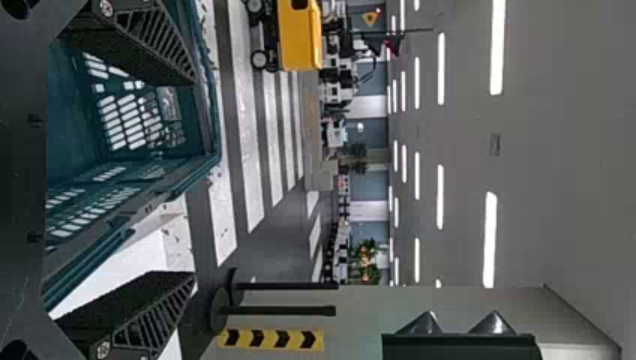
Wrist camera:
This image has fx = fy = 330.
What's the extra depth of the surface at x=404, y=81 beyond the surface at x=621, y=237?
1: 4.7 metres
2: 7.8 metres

2

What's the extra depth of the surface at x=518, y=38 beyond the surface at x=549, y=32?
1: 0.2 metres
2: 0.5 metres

2

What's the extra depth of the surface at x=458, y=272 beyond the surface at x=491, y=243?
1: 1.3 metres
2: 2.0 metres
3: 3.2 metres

1

